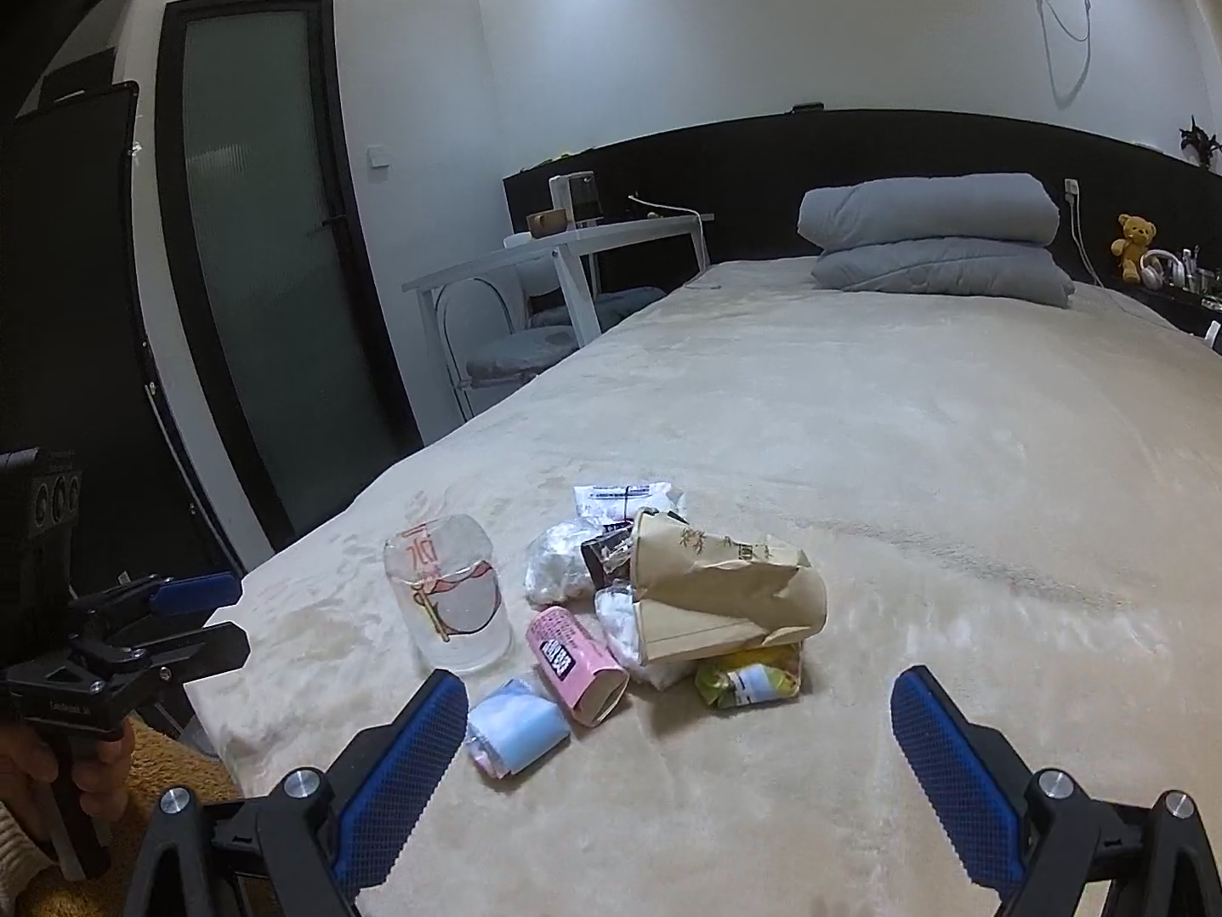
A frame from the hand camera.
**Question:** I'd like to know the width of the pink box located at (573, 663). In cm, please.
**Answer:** roughly 3.6 cm

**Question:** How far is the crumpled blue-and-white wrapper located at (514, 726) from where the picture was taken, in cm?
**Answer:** roughly 22.7 cm

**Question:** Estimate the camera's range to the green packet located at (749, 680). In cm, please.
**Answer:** roughly 23.5 cm

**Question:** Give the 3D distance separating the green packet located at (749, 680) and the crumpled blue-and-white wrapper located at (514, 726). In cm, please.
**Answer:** roughly 11.3 cm

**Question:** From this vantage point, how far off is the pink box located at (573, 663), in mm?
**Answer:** roughly 244 mm

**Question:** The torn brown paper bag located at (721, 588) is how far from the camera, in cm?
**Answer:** roughly 22.1 cm

